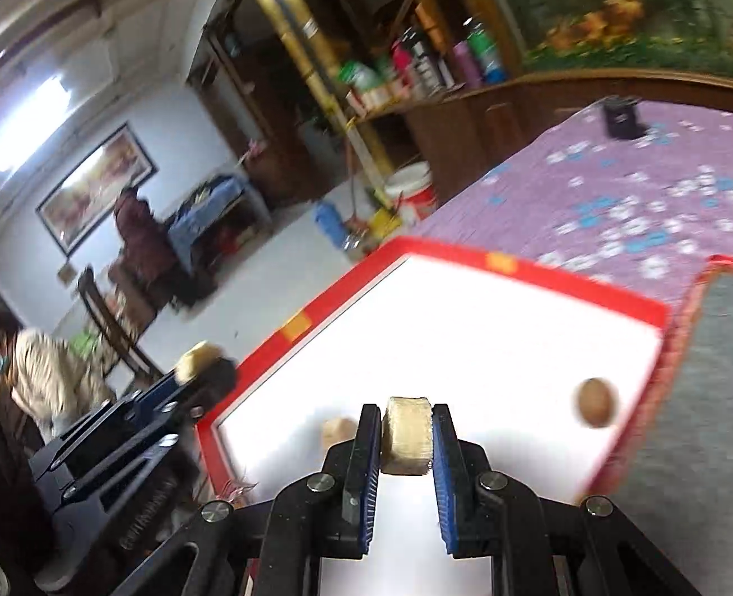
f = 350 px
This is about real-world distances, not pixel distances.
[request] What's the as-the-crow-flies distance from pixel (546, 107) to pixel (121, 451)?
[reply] 1.615 m
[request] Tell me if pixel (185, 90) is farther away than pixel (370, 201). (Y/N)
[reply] Y
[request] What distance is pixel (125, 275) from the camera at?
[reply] 3.578 m
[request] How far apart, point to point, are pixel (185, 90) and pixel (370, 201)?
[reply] 3.829 m
